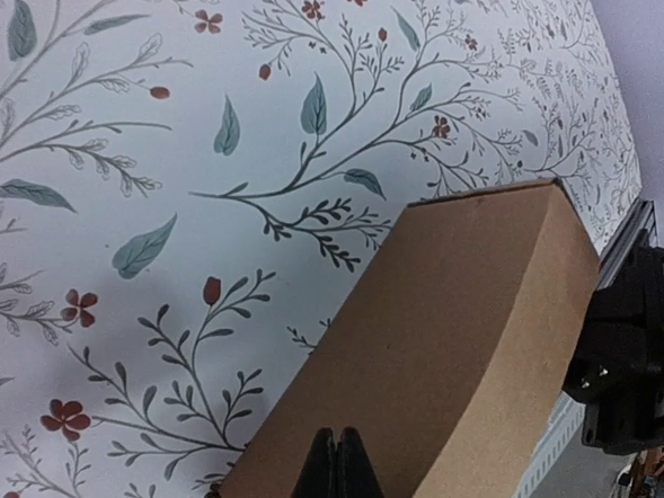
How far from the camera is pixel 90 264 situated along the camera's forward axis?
0.125 meters

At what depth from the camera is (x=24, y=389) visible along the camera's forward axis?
10.8cm

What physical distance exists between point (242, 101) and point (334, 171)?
54 millimetres

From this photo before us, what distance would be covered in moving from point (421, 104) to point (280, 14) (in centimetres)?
9.7

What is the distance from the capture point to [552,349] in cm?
11.8

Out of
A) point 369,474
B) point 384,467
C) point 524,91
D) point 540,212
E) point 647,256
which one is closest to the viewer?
point 369,474

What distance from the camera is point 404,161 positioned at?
20.5cm

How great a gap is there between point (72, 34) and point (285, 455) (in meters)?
0.191

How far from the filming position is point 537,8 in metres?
0.316

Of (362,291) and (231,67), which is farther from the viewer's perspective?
(362,291)

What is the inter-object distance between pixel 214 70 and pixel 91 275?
9.9 centimetres

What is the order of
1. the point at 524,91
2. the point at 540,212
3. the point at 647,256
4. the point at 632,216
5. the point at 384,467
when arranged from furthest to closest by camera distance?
the point at 632,216 > the point at 524,91 > the point at 647,256 > the point at 540,212 > the point at 384,467

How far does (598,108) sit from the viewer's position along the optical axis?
1.276ft

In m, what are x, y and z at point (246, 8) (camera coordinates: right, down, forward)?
(-0.041, -0.115, 0.156)

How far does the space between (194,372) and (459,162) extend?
0.192 meters

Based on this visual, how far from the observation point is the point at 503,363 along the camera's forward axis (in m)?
0.105

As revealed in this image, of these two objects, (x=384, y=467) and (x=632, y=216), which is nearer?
(x=384, y=467)

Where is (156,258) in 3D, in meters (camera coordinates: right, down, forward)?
(-0.068, 0.004, 0.139)

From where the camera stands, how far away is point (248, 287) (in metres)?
0.159

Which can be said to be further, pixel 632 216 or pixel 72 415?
pixel 632 216

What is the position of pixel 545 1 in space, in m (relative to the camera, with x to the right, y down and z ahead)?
(0.243, -0.283, 0.330)

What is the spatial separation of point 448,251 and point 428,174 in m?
0.079

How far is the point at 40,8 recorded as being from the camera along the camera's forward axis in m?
0.107
